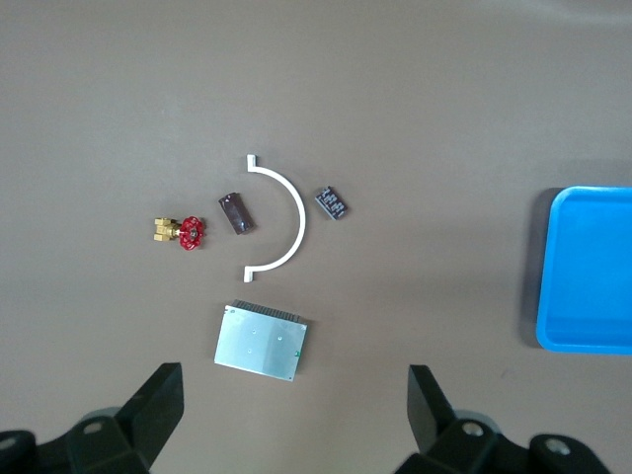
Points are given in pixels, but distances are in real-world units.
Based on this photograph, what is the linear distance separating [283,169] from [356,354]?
0.33m

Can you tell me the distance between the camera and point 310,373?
647mm

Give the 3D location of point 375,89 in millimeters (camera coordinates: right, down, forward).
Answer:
(86, -232, 582)

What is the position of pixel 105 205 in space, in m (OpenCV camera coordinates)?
(-0.345, -0.057, 0.612)

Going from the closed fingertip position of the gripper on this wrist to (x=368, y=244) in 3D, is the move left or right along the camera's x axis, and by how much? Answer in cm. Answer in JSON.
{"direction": "right", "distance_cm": 9.0}

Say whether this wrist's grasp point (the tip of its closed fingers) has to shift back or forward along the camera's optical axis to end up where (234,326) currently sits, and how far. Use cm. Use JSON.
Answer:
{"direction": "forward", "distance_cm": 43.4}

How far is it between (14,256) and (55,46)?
1.113 ft

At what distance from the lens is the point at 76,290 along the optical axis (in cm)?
63.2

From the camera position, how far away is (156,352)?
2.116ft

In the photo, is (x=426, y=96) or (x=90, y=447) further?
(x=426, y=96)

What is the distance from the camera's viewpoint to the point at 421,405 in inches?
5.10

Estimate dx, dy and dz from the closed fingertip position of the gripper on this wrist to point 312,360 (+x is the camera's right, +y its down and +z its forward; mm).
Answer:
(-1, 139, 479)

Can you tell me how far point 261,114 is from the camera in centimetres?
59.0

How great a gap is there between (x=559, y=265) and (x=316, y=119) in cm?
45.3

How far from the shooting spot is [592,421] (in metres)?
0.65

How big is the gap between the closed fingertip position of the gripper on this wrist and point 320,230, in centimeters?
45.6

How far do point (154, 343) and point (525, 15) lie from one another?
30.72 inches

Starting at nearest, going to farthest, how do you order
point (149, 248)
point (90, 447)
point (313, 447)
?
point (90, 447) < point (149, 248) < point (313, 447)

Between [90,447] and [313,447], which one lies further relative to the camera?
[313,447]

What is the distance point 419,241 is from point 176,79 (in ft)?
1.49

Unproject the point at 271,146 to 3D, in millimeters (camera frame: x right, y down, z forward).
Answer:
(-75, -147, 596)

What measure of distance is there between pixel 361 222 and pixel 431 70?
25.3cm

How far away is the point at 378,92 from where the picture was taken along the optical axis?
58.3cm

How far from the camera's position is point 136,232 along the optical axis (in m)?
0.62

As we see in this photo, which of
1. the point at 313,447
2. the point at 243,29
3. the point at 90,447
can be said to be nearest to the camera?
the point at 90,447

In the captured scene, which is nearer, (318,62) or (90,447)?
(90,447)

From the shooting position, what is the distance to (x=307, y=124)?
59.1cm
